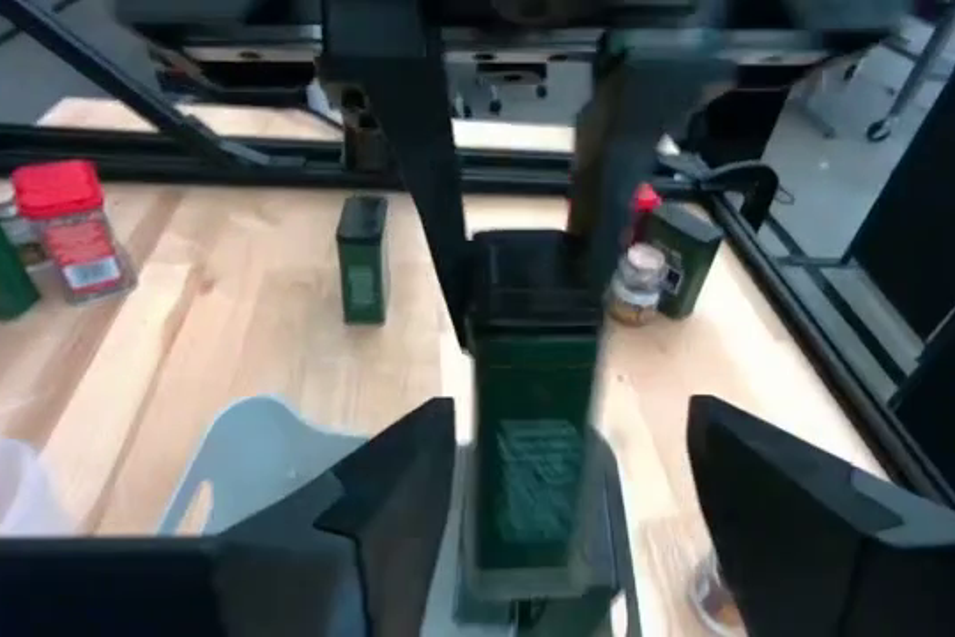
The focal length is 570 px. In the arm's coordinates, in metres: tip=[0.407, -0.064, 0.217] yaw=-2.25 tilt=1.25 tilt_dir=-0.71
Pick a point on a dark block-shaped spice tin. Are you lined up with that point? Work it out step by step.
Dark block-shaped spice tin: pixel (531, 416)
Spot straight below the gripper: (533, 578)
Gap right in the picture ≈ -0.005 m
Gap up in the picture ≈ 0.016 m
Picture right, in the arm's axes = (cos(yaw), sin(yaw)) = (cos(-2.25), sin(-2.25)) = (-0.628, -0.778)
Picture up, in the arm's axes = (-sin(yaw), cos(yaw)) = (0.778, -0.628)
Move = gap right × picture right + gap up × picture up = -0.005 × (-0.628, -0.778) + 0.016 × (0.778, -0.628) = (0.016, -0.006) m
Target = tip + move = (0.407, -0.064) + (0.016, -0.006) = (0.423, -0.070) m
Length of the move = √(0.016² + (-0.006)²) = 0.017 m
Lined up (within 0.02 m)? 0.017 < 0.02, so yes
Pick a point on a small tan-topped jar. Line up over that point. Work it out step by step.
Small tan-topped jar: pixel (639, 283)
Spot straight below the gripper: (533, 578)
Gap right in the picture ≈ 0.100 m
Gap up in the picture ≈ 0.294 m
Picture right, in the arm's axes = (cos(yaw), sin(yaw)) = (cos(-2.25), sin(-2.25)) = (-0.628, -0.778)
Picture up, in the arm's axes = (-sin(yaw), cos(yaw)) = (0.778, -0.628)
Move = gap right × picture right + gap up × picture up = 0.100 × (-0.628, -0.778) + 0.294 × (0.778, -0.628) = (0.166, -0.262) m
Target = tip + move = (0.407, -0.064) + (0.166, -0.262) = (0.573, -0.326) m
Length of the move = √(0.166² + (-0.262)²) = 0.310 m
Lined up before moving (within 0.02 m)? 0.310 ≥ 0.02, so no
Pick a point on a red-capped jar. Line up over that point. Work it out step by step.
Red-capped jar: pixel (66, 222)
Spot straight below the gripper: (533, 578)
Gap right in the picture ≈ -0.303 m
Gap up in the picture ≈ 0.263 m
Picture right, in the arm's axes = (cos(yaw), sin(yaw)) = (cos(-2.25), sin(-2.25)) = (-0.628, -0.778)
Picture up, in the arm's axes = (-sin(yaw), cos(yaw)) = (0.778, -0.628)
Move = gap right × picture right + gap up × picture up = -0.303 × (-0.628, -0.778) + 0.263 × (0.778, -0.628) = (0.395, 0.071) m
Target = tip + move = (0.407, -0.064) + (0.395, 0.071) = (0.802, 0.007) m
Length of the move = √(0.395² + 0.071²) = 0.401 m
Lined up before moving (within 0.02 m)? 0.401 ≥ 0.02, so no
